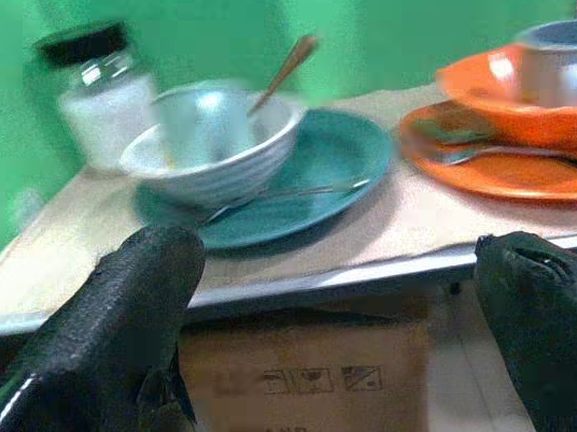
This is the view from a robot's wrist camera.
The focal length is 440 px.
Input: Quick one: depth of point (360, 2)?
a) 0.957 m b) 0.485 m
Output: b
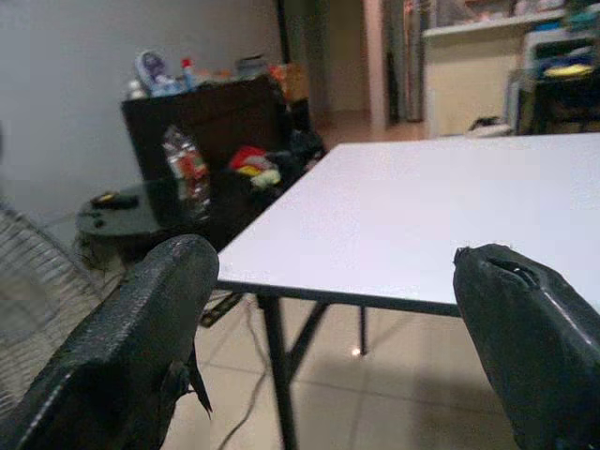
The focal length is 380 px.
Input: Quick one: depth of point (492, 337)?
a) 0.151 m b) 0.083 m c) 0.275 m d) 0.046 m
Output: b
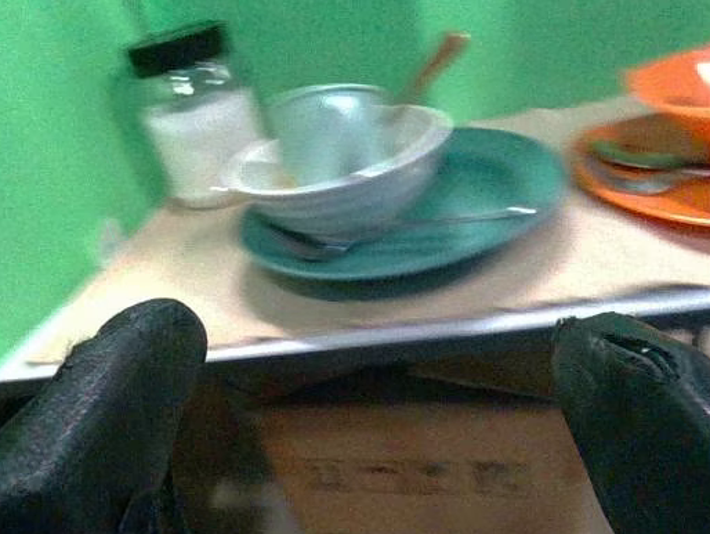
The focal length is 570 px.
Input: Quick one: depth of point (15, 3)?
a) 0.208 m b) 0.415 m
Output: b
